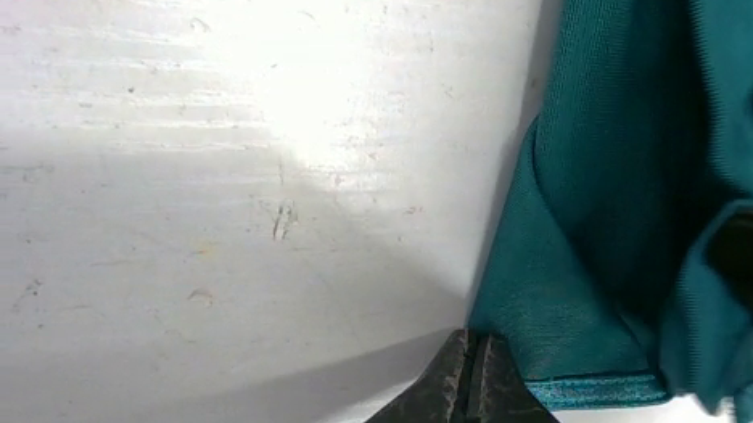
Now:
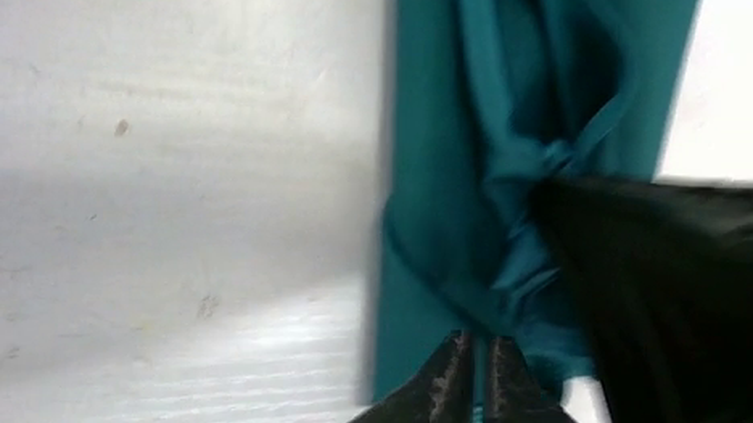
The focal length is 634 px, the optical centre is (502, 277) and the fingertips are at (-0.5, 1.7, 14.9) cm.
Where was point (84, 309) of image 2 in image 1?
[126, 224]
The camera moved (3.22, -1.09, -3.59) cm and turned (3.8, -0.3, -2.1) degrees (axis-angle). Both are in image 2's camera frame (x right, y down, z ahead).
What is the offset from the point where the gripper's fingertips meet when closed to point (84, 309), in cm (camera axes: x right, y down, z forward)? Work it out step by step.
Same point in image 1: (126, 224)
Lens distortion: small
With the camera's turn undone = (126, 224) rotated by (-3.8, 0.3, 2.1) degrees = (133, 253)
Shift in y = 253 - 309 = -56 px
Pixels from centre = 253 - 277 = -24 px
Depth = (focal length · move down - pixels from centre · move ahead) / shift = (634 · (-1.09) - (-24) · (-3.59)) / (-56) = (-691.06 - 86.16) / (-56) = -777.22 / (-56) = 13.9 cm
Right of the camera = (x - centre x) · depth / focal length = (84 - 502) · 13.9 / 634 = -9.2 cm
Down from the camera = (y - centre y) · depth / focal length = (309 - 277) · 13.9 / 634 = 0.7 cm
Offset = (right, down, depth) - fingertips = (-9.2, 0.7, 13.9) - (-0.5, 1.7, 14.9) = (-8.7, -1.0, -1.0) cm
Between the fingers? no
